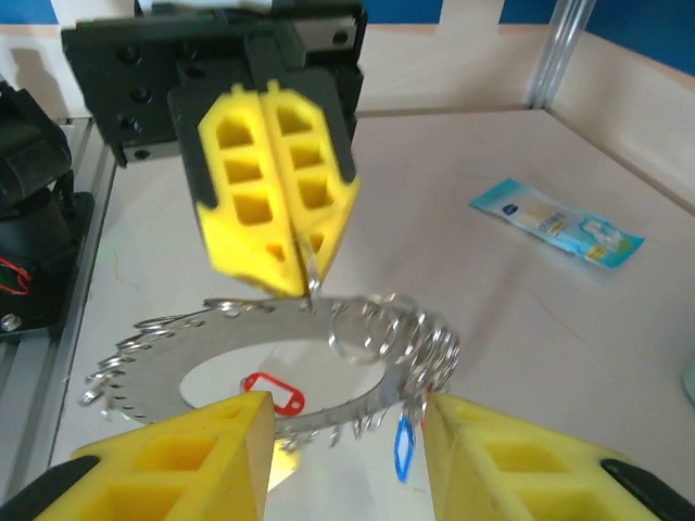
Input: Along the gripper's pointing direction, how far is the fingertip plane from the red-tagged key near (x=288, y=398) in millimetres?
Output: 166 mm
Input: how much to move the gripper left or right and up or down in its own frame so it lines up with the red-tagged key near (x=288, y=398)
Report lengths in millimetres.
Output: 45 mm left; 161 mm down
